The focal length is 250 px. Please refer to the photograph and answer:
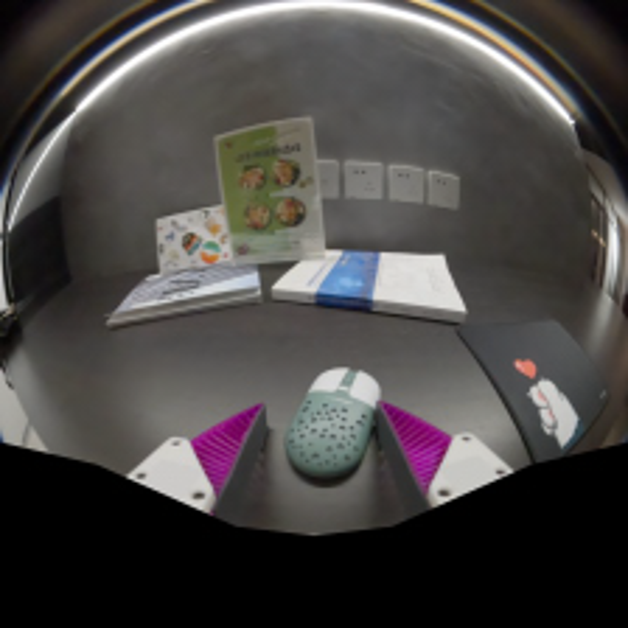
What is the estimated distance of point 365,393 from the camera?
167 mm

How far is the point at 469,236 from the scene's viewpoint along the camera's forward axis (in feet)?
1.743

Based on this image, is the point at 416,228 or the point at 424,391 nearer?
the point at 424,391

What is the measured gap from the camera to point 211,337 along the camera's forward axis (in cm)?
30.1

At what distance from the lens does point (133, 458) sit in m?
0.134

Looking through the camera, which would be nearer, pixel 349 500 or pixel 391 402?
pixel 349 500

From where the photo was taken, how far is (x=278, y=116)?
0.423 meters

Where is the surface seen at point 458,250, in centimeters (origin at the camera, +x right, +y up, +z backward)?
(38.0, 16.5, -55.3)

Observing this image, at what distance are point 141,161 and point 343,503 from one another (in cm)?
82.8

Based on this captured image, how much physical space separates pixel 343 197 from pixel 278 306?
0.313 metres

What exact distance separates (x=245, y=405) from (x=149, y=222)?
62.8 centimetres

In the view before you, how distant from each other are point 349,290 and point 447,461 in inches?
11.90

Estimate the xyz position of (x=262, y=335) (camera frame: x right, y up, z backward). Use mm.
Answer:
(-66, -28, -307)

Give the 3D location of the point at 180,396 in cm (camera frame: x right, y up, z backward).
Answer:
(-13.4, -8.4, -21.0)

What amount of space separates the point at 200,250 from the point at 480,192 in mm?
737

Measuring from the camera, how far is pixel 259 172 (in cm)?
43.0

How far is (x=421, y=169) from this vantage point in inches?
18.31

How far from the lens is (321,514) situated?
118mm

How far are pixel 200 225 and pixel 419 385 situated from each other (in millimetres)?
565

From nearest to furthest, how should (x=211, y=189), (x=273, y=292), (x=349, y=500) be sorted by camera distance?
1. (x=349, y=500)
2. (x=273, y=292)
3. (x=211, y=189)

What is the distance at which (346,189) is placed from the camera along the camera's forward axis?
503mm

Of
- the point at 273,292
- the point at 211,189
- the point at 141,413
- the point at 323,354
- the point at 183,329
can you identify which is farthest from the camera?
the point at 211,189

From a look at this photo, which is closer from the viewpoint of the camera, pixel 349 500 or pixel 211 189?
pixel 349 500
